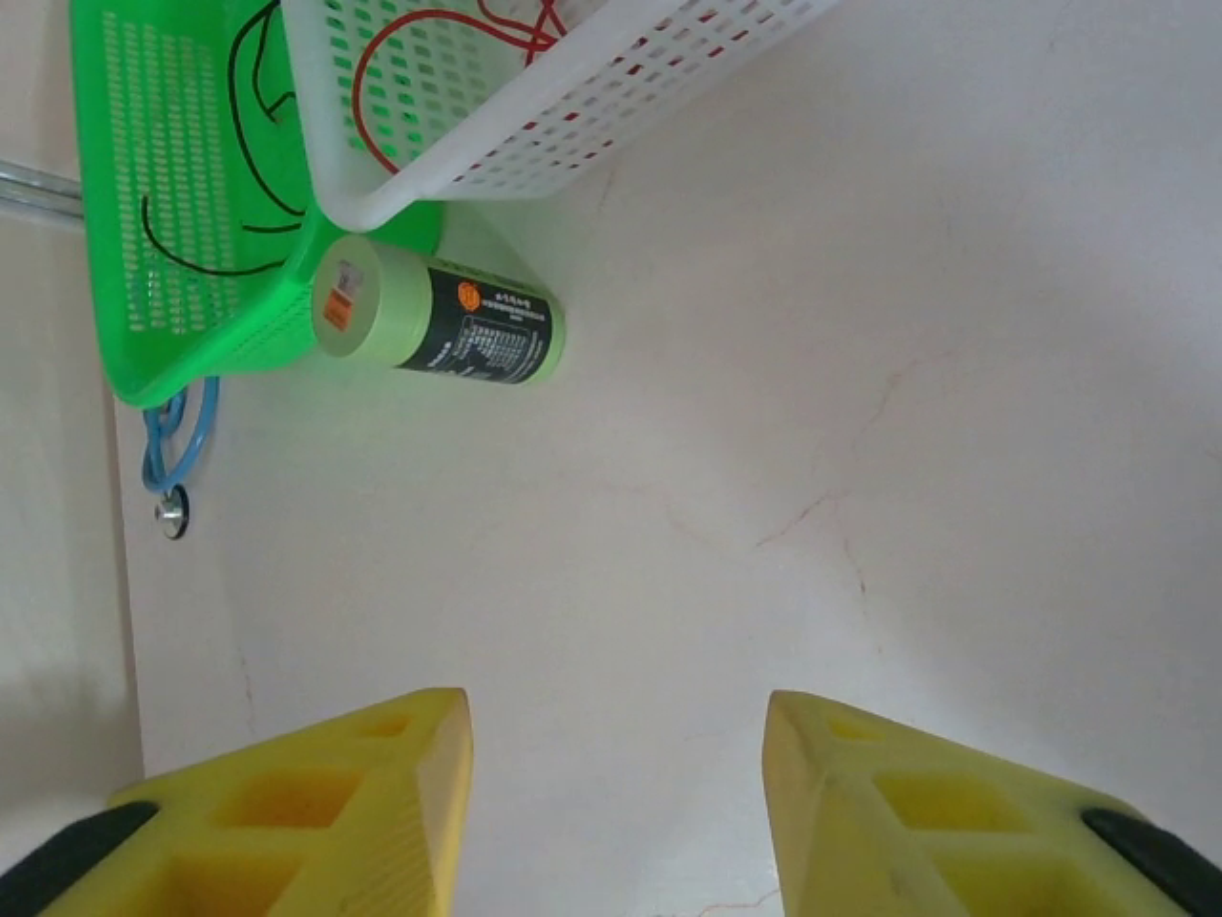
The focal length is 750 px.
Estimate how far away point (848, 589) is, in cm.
27.6
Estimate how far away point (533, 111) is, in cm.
25.0
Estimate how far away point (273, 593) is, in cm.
52.2
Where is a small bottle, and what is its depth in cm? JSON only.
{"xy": [392, 306], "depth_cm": 28.5}
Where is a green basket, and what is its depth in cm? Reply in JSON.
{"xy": [163, 157], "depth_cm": 52.0}
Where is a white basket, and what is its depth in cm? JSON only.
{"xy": [472, 123], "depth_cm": 25.8}
